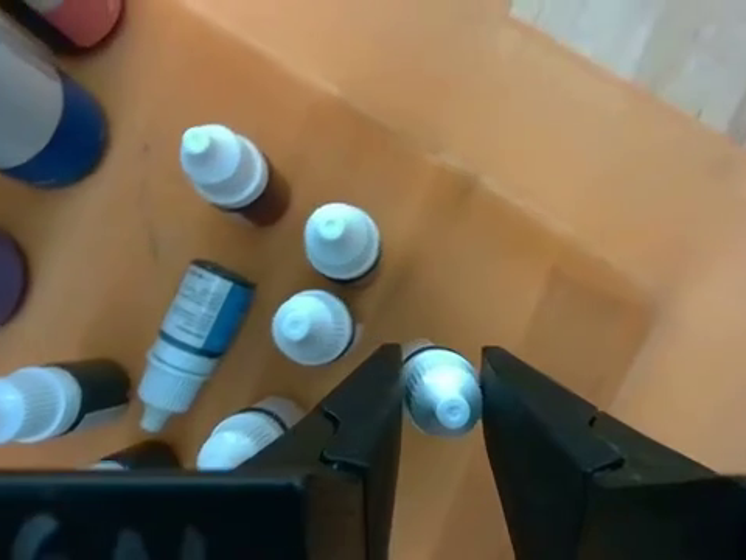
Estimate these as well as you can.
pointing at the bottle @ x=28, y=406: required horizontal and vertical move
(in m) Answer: 0.094 meters left and 0.008 meters down, roughly.
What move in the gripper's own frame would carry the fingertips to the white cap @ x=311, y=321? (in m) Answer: Looks like 0.029 meters left, 0.013 meters up and 0.001 meters back.
